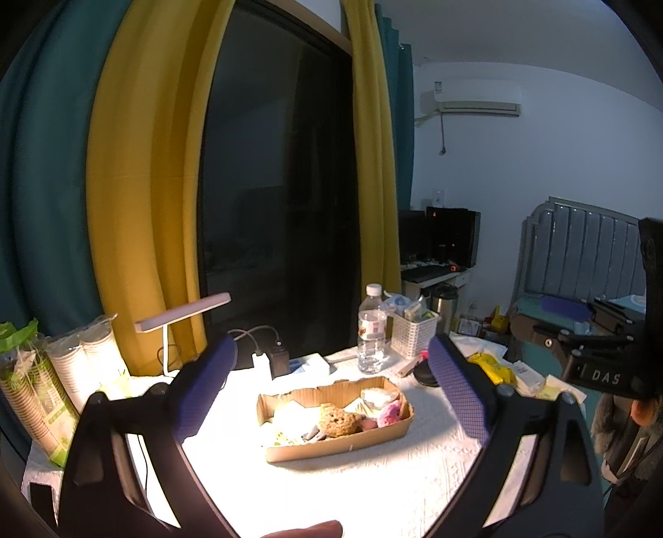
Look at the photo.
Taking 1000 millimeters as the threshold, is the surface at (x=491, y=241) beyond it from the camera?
yes

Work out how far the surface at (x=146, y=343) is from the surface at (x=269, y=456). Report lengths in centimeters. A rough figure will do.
about 41 centimeters

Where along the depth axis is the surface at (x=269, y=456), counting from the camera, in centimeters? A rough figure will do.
about 31 centimeters

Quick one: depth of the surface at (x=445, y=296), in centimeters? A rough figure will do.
about 68 centimeters

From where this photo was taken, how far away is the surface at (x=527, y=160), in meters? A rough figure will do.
about 1.54 meters

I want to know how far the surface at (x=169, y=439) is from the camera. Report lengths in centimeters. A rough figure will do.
about 5 centimeters

